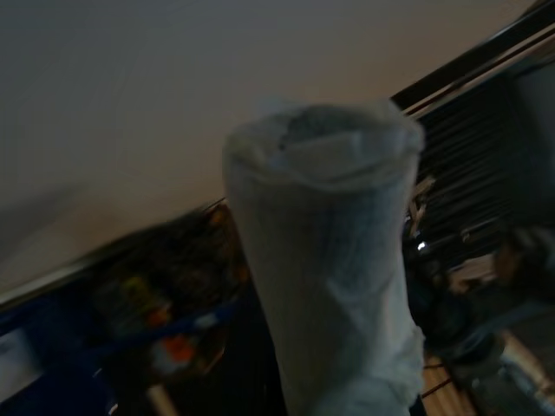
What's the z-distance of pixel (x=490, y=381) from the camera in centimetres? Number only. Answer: 29.8
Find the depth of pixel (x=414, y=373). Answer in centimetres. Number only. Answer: 6.5
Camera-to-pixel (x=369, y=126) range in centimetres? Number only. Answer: 5.7
